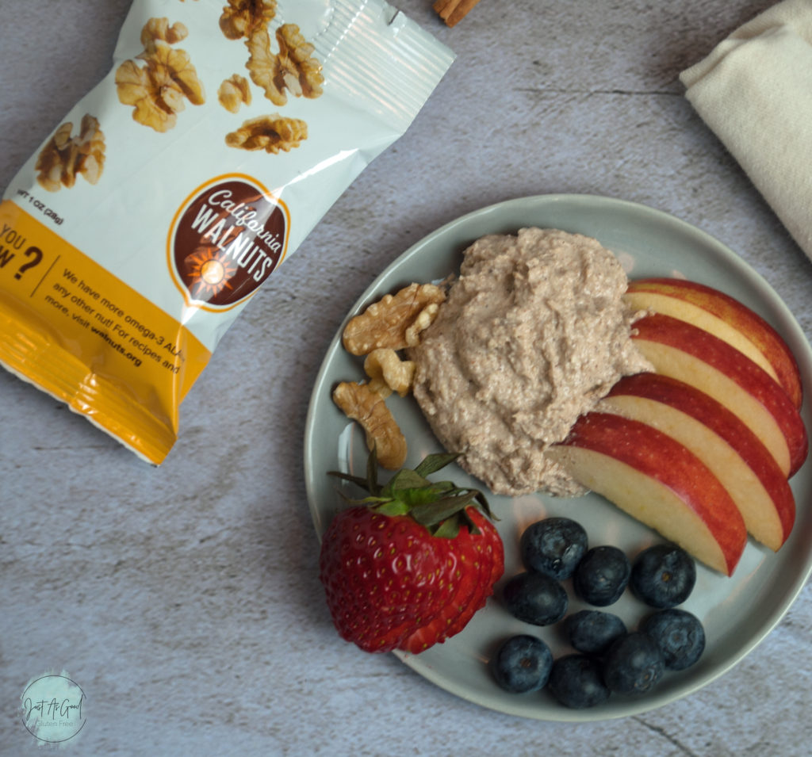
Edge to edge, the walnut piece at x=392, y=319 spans 16 millimetres.
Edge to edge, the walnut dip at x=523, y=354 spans 61 millimetres.
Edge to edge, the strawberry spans 54 millimetres.
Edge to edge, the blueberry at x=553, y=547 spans 18 millimetres.
